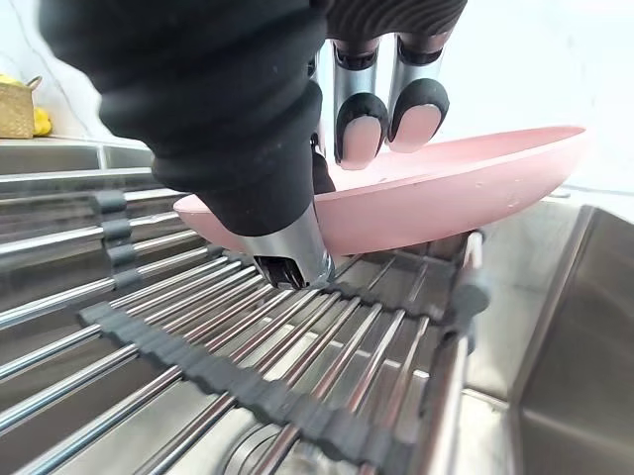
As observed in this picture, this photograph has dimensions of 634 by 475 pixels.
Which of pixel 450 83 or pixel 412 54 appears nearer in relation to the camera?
pixel 412 54

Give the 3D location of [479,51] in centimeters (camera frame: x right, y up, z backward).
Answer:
(21.1, 24.7, -36.7)

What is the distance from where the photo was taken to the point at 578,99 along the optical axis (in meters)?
0.329

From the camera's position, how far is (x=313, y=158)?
0.115 meters

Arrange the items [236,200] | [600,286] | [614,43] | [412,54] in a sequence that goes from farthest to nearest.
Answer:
[614,43] > [600,286] > [412,54] > [236,200]

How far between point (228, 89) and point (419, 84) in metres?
0.097

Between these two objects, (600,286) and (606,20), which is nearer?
(600,286)

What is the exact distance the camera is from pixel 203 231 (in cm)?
11.9

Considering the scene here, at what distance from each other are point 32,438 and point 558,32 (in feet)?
1.849

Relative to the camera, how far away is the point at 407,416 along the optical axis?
16.0 centimetres

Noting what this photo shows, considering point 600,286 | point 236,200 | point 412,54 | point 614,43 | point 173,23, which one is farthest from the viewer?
point 614,43

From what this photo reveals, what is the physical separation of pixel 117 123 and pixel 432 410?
3.58 inches

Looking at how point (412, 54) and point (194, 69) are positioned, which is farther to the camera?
point (412, 54)

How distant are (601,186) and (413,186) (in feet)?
1.297

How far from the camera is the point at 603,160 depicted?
1.066 ft

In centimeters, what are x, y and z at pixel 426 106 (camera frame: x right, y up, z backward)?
(4.5, 5.6, -11.6)

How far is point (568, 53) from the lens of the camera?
1.074ft

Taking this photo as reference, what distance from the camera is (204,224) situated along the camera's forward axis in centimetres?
11.2

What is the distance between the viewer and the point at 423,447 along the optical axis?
3.78 inches

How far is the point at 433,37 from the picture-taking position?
0.081 metres

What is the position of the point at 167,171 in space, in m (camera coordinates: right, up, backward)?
(-0.026, 0.015, -0.055)

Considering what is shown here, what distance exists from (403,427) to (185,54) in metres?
0.176

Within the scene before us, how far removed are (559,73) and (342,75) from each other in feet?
1.218
